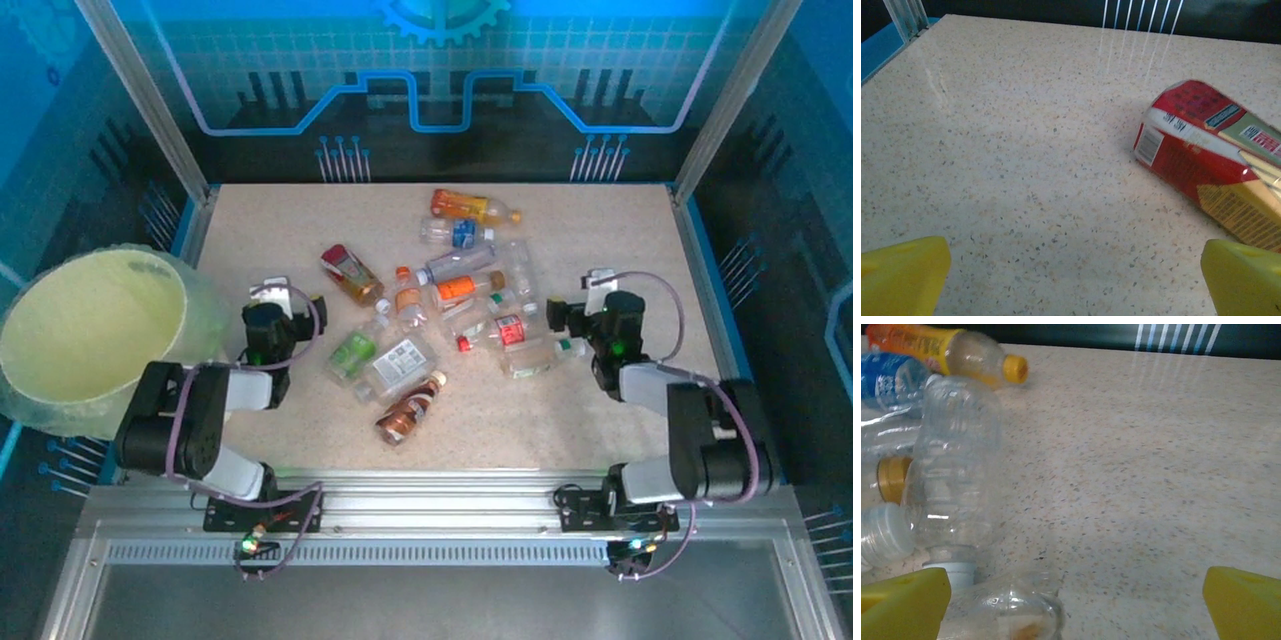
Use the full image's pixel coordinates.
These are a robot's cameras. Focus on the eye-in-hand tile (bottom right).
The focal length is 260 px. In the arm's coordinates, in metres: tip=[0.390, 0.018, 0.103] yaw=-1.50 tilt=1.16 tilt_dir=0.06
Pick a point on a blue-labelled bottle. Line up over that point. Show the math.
Blue-labelled bottle: at (887, 380)
Going straight down, the gripper lands at: (1073, 631)
Error right in the picture ≈ -0.180 m
Error up in the picture ≈ 0.202 m
Picture right, in the arm's axes = (cos(yaw), sin(yaw)) = (cos(-1.50), sin(-1.50)) = (0.071, -0.997)
Picture up, in the arm's axes = (-sin(yaw), cos(yaw)) = (0.997, 0.071)
Move = error right × picture right + error up × picture up = -0.180 × (0.071, -0.997) + 0.202 × (0.997, 0.071) = (0.189, 0.194) m
Goal = tip + move = (0.390, 0.018) + (0.189, 0.194) = (0.579, 0.212) m
Length of the move = √(0.189² + 0.194²) = 0.271 m
Lined up already (within 0.02 m)? 0.271 ≥ 0.02, so no
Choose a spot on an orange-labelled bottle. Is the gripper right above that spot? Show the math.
Orange-labelled bottle: at (933, 347)
Going straight down, the gripper lands at: (1073, 631)
Error right in the picture ≈ -0.159 m
Error up in the picture ≈ 0.273 m
Picture right, in the arm's axes = (cos(yaw), sin(yaw)) = (cos(-1.50), sin(-1.50)) = (0.071, -0.997)
Picture up, in the arm's axes = (-sin(yaw), cos(yaw)) = (0.997, 0.071)
Move = error right × picture right + error up × picture up = -0.159 × (0.071, -0.997) + 0.273 × (0.997, 0.071) = (0.261, 0.178) m
Goal = tip + move = (0.390, 0.018) + (0.261, 0.178) = (0.651, 0.196) m
Length of the move = √(0.261² + 0.178²) = 0.316 m
Lined up (within 0.02 m)? 0.316 ≥ 0.02, so no
